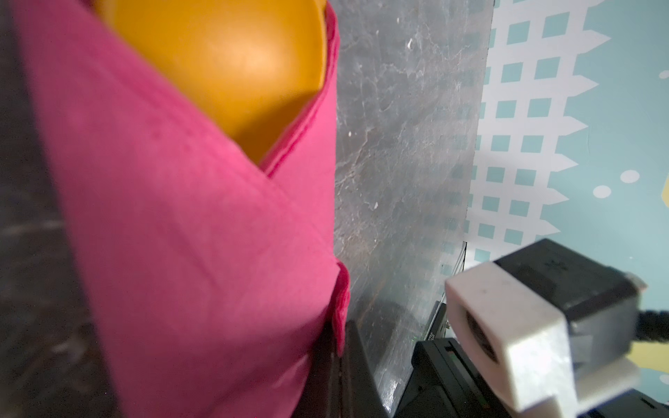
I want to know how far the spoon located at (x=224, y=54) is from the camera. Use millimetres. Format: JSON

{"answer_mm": 49}

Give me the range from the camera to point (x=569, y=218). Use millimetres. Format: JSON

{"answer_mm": 436}

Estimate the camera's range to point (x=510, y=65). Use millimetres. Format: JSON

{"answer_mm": 435}

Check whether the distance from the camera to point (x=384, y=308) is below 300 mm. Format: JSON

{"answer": true}

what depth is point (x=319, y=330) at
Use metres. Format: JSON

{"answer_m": 0.082}

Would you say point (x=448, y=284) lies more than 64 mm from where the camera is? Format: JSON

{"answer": true}

